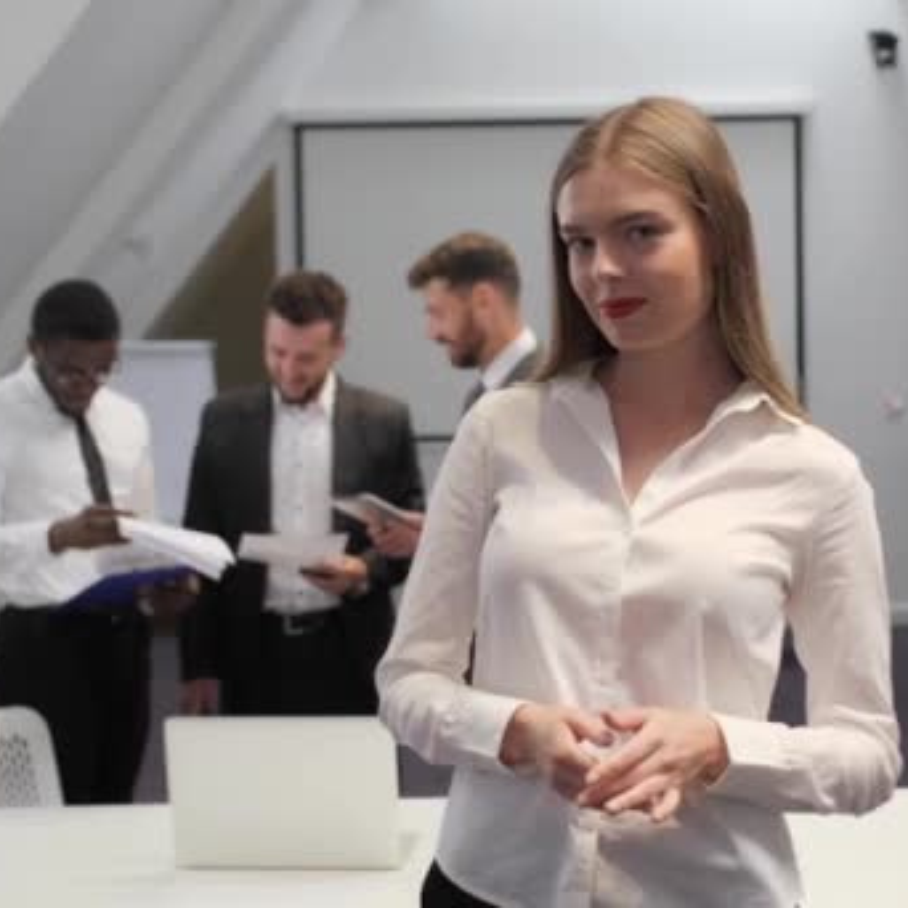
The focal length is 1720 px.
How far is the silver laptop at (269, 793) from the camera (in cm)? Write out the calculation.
Endpoints: (167, 793), (398, 793)
Physical size: about 30.8 cm
Apparent size = 398 - 167 = 231 px
Distance = focal length * physical size / apparent size = 1720 * 30.8 / 231 = 229.3 cm
